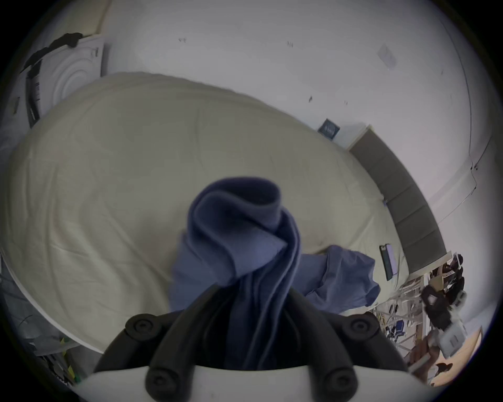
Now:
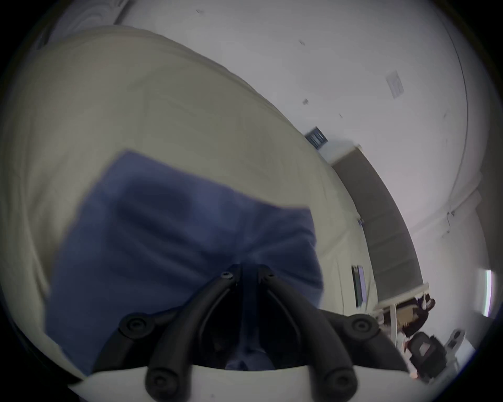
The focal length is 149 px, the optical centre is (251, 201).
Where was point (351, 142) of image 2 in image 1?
[363, 124]
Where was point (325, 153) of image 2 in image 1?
[340, 141]
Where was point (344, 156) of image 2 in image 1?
[359, 138]
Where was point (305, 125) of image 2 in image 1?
[317, 120]
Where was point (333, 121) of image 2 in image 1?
[340, 109]
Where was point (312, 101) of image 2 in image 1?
[316, 97]
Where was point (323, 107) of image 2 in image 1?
[328, 99]
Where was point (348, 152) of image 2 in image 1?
[362, 134]
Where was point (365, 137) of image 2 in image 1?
[373, 115]
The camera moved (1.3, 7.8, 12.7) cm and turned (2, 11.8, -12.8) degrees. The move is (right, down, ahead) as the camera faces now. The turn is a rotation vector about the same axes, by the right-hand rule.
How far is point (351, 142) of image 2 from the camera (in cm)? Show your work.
Match in image 1: (363, 124)
Lens distortion: too large to triangulate
Depth by eye ~ 106.6 cm
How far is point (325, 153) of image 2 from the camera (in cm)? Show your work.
Match in image 1: (340, 141)
Lens distortion: too large to triangulate
Depth by eye ~ 119.3 cm
